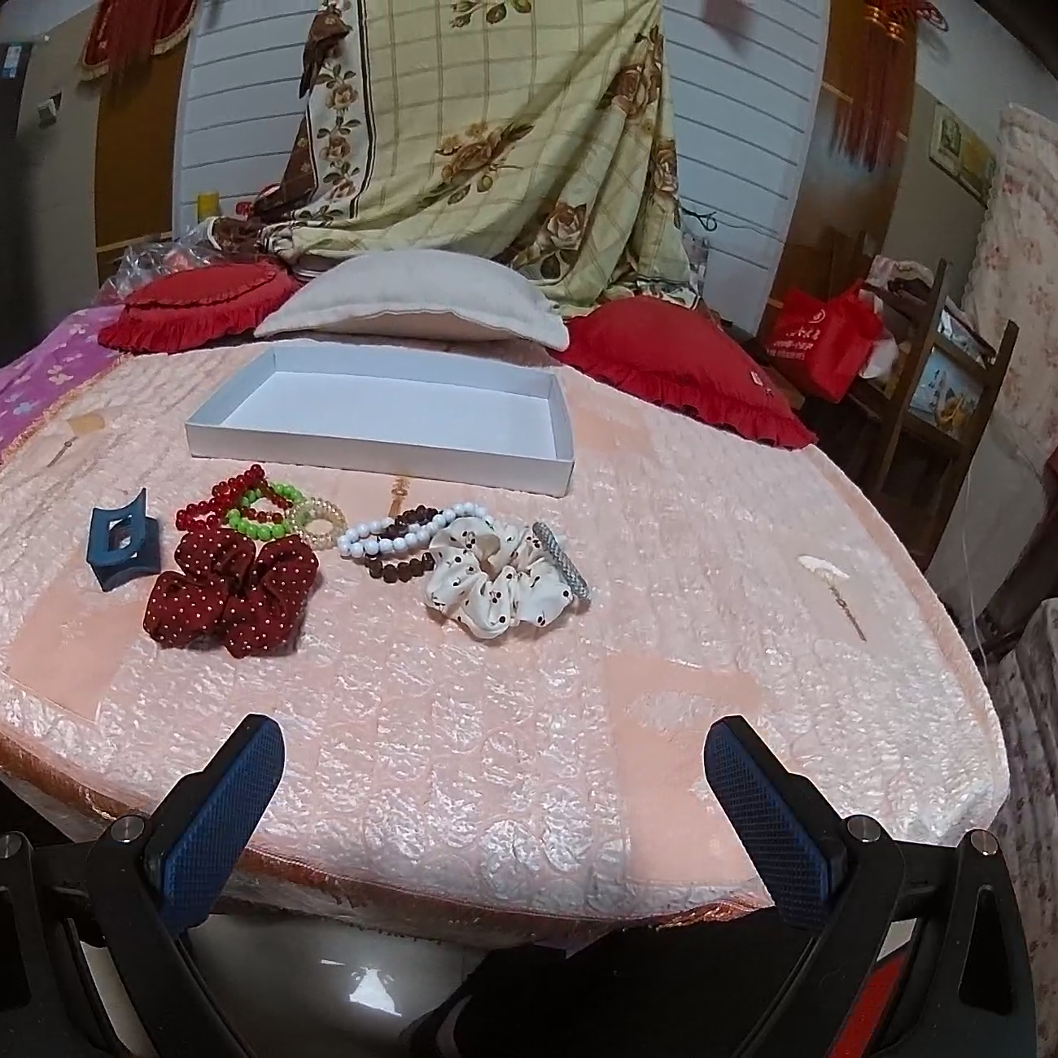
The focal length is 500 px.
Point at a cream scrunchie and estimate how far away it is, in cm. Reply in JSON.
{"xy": [492, 578], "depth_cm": 29.8}
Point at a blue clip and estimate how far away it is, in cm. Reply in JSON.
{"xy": [122, 538], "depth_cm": 27.8}
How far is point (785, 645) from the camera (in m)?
0.311
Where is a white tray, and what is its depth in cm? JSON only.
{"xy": [352, 405], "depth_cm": 47.3}
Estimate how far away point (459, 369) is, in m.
0.528
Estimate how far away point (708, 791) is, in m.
0.227
